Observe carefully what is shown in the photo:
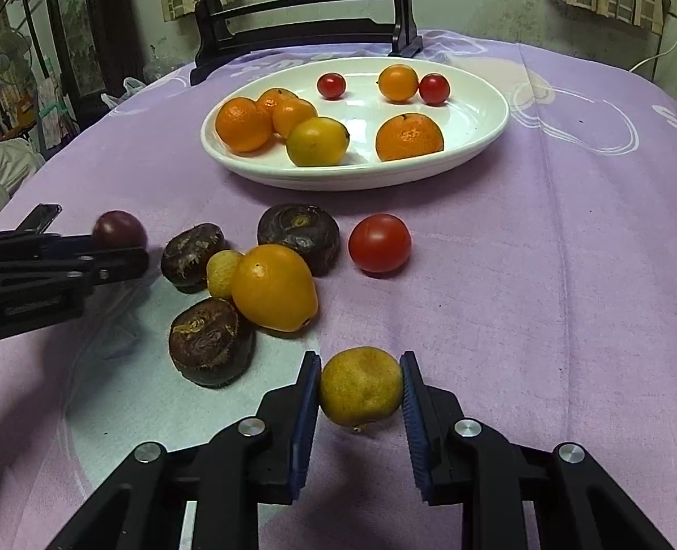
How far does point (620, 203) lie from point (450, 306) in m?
0.158

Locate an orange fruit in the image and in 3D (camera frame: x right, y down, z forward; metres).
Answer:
(274, 287), at (-0.026, 0.005, 0.142)

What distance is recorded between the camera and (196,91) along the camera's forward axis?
16.67 inches

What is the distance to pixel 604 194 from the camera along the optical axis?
0.189 meters

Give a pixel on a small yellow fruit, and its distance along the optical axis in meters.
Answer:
(223, 273), 0.165 meters

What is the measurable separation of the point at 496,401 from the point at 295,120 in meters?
0.225

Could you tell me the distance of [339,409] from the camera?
10.3cm

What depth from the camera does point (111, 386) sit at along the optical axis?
15.1 cm

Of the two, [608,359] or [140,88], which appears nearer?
[608,359]

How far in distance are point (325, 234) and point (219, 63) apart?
1.755 feet

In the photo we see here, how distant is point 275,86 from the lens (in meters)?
0.328

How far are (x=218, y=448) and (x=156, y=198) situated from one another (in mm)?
245

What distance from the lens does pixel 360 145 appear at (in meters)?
0.254

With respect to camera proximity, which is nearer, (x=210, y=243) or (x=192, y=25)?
(x=210, y=243)

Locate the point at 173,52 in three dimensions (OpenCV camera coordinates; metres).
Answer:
(-0.751, -0.978, 1.194)

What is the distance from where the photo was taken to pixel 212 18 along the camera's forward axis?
0.450 meters

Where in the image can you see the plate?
[489, 126]

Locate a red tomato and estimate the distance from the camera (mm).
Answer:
(378, 242), 164 mm

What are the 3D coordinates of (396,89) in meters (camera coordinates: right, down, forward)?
(0.052, -0.171, 0.286)

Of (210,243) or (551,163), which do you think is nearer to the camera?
(210,243)

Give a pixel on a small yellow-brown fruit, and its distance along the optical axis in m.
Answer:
[361,387], 0.101 m

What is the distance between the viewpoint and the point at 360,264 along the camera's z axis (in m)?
0.172
